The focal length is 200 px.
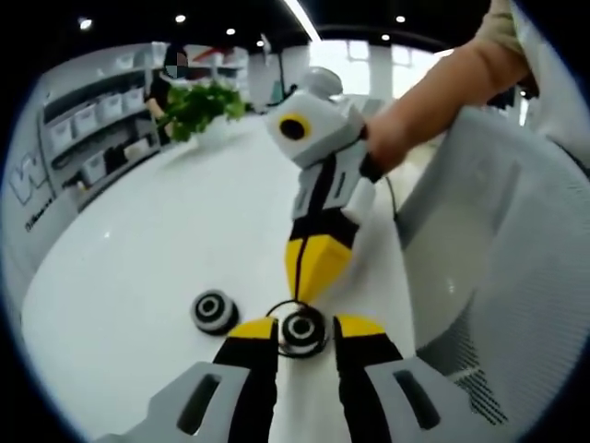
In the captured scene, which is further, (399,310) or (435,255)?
(435,255)

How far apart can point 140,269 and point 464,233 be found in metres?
0.427

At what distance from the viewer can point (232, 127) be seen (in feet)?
3.543

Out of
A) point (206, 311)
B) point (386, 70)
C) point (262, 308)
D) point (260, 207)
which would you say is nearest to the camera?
point (206, 311)

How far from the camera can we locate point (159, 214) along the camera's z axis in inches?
12.79

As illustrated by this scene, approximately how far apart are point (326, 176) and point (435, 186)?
0.152m

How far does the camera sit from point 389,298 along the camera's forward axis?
16.6cm

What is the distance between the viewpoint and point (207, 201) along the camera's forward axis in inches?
13.26

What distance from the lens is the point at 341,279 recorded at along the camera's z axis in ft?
0.624

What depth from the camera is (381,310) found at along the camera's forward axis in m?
0.157

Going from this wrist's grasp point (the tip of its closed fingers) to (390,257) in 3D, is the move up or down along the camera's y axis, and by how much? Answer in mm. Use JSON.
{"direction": "up", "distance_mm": 24}

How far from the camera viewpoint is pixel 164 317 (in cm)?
15.7

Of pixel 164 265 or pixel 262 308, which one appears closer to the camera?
pixel 262 308

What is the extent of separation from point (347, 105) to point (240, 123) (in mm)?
1368

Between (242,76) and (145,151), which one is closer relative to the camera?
(145,151)

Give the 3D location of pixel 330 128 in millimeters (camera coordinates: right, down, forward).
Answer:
(22, -78, 142)

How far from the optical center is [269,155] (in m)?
0.510

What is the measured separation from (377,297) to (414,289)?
0.289 feet

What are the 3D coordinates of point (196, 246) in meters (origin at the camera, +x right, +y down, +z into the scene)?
(-0.146, 0.028, 0.242)

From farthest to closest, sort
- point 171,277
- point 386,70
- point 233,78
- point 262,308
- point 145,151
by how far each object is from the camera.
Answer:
point 386,70
point 233,78
point 145,151
point 171,277
point 262,308

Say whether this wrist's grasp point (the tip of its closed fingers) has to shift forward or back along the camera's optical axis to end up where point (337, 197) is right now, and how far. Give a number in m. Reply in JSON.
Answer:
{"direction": "forward", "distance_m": 0.022}

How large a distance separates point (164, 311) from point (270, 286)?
12.7 centimetres

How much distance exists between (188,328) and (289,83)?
5157 mm

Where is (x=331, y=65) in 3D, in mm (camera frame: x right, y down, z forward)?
(685, -3825, 3445)

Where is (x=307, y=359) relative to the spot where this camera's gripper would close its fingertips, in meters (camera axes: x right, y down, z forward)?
(0.000, 0.047, 0.015)

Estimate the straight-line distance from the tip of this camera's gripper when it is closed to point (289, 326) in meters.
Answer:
0.030

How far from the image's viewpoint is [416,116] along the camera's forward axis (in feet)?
0.570
